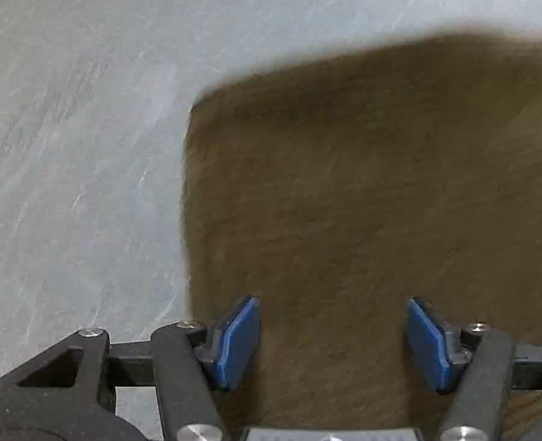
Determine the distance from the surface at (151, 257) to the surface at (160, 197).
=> about 0.046 m
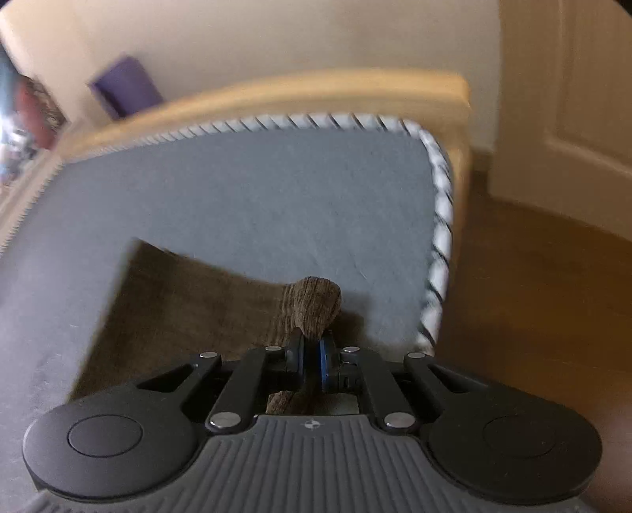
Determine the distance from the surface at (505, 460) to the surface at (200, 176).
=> about 0.420 m
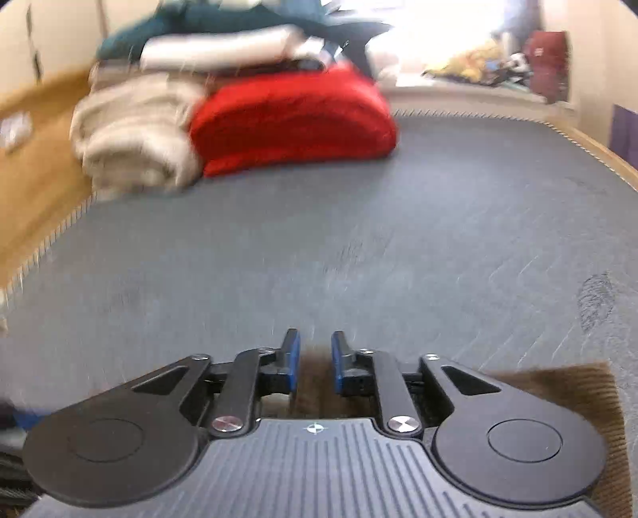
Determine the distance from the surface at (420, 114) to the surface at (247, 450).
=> about 1.370 m
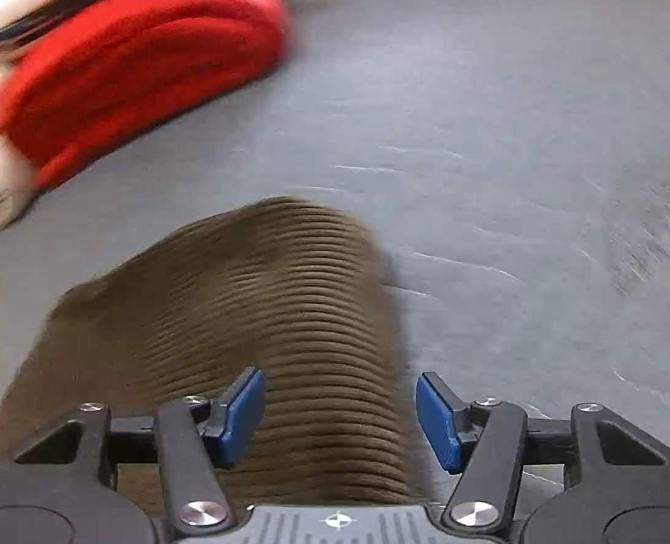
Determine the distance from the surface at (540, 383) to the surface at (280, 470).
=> about 0.162 m
